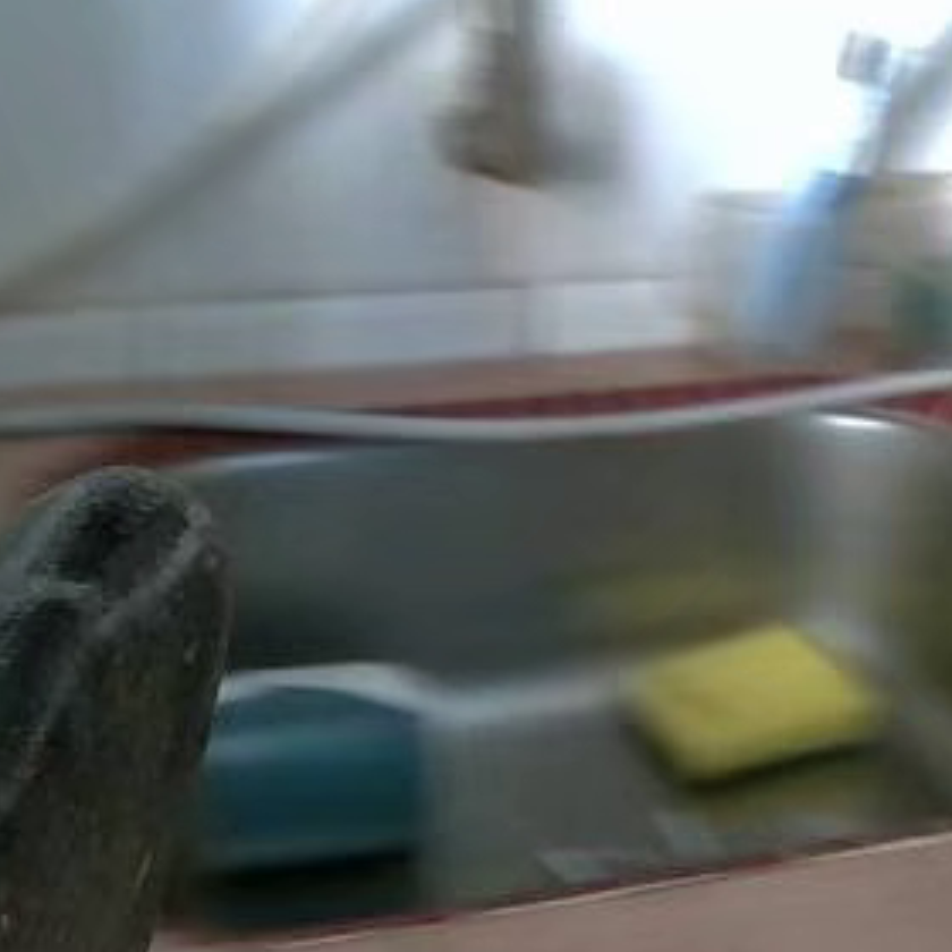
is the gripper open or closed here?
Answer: Can't tell for sure, since only one dark finger is visible at the left edge.
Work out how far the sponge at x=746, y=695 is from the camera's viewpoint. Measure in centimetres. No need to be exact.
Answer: 63 centimetres
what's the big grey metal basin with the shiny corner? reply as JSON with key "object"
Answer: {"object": "sink"}
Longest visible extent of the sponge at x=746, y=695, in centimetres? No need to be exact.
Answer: 12 centimetres
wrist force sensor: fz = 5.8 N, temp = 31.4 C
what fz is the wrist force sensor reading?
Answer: 5.8 N
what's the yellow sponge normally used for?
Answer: It's normally used for scrubbing and wiping dishes or surfaces clean.
